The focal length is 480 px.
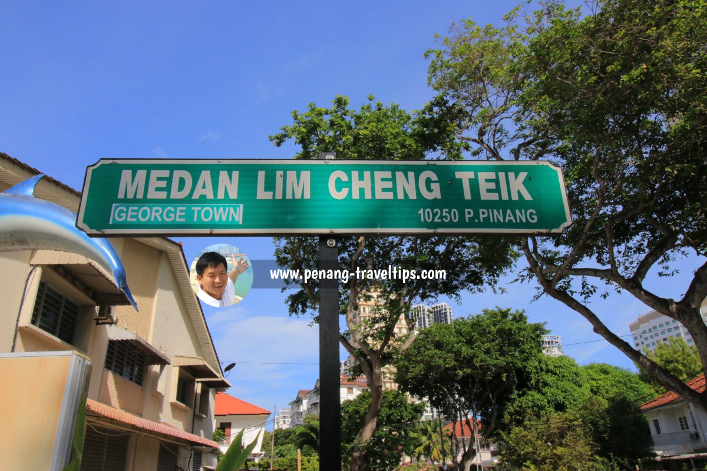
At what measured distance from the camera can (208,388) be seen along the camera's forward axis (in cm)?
1692

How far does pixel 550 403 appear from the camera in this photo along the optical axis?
2670 cm

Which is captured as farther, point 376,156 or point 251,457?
point 251,457

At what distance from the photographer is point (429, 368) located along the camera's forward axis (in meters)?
27.4

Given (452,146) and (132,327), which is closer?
(132,327)

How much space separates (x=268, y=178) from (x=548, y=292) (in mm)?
11604

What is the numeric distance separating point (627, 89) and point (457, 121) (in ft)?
16.7

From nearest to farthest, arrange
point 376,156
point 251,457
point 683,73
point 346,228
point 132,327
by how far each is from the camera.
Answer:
point 346,228
point 683,73
point 132,327
point 376,156
point 251,457

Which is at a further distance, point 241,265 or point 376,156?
point 376,156

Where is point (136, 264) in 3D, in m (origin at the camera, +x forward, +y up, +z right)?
(11.78, -0.70, -5.28)

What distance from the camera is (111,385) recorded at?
9594mm

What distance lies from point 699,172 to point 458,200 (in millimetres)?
10766

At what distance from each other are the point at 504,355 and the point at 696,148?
18.3m

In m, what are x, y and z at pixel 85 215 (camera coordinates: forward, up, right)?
(2.56, 0.10, -1.42)

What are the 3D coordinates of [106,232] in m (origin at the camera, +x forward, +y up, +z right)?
(2.52, 0.02, -1.29)

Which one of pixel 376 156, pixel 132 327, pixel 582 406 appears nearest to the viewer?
pixel 132 327

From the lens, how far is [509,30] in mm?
14242

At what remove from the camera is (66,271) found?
7.90 metres

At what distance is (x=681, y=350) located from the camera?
40656 mm

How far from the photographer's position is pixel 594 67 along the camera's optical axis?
36.3ft

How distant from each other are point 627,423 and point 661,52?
21.8 m

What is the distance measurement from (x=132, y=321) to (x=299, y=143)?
712 centimetres

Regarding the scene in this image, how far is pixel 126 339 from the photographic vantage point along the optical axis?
9.69 meters
